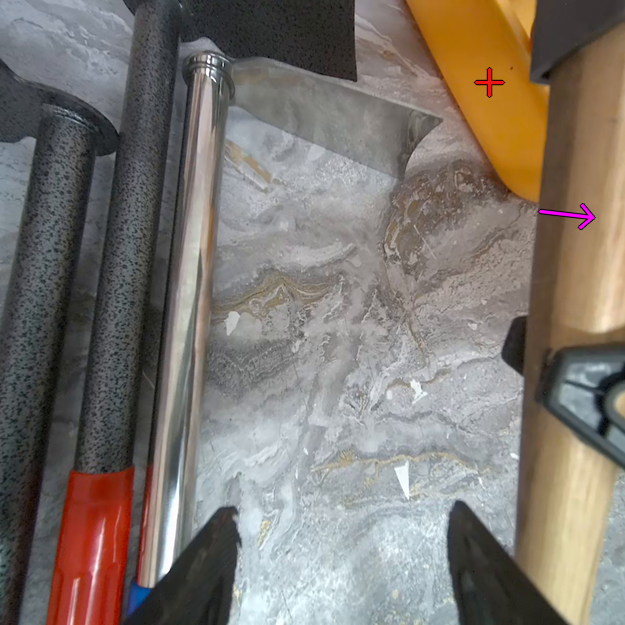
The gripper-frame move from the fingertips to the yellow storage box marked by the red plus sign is 9.2 centimeters right, 11.3 centimeters up and 19.5 centimeters forward.
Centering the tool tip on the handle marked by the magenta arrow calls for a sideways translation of 5.9 centimeters right.
